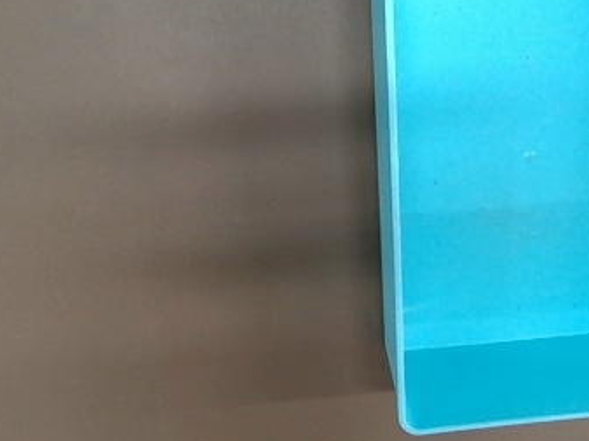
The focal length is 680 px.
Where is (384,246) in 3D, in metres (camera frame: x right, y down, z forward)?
(0.065, 0.019, 0.495)

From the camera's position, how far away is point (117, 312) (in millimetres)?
520

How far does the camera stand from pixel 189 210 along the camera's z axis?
501mm

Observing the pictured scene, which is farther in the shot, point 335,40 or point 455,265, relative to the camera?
point 455,265

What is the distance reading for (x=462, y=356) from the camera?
20.97 inches

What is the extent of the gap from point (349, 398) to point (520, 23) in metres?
0.313

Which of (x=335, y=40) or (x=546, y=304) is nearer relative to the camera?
(x=335, y=40)

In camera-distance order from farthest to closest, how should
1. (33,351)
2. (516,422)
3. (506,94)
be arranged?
(33,351) > (506,94) > (516,422)

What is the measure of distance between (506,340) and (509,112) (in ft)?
0.600

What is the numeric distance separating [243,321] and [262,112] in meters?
0.163

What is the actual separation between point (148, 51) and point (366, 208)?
193mm

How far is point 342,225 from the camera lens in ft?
1.677

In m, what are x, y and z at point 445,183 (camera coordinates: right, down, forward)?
(0.112, -0.027, 0.507)

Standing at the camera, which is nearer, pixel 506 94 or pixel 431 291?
pixel 506 94

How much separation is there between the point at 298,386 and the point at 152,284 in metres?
0.145

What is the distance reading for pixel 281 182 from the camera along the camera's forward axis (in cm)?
49.9

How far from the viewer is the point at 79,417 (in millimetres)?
543

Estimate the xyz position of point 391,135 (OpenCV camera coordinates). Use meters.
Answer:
(0.056, -0.049, 0.396)

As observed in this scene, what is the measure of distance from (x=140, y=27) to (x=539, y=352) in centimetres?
38.4

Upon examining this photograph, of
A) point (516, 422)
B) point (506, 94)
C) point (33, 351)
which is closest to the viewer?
point (516, 422)

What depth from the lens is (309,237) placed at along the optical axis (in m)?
0.512

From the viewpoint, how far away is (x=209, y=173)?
494mm

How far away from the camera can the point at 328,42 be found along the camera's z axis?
474 mm
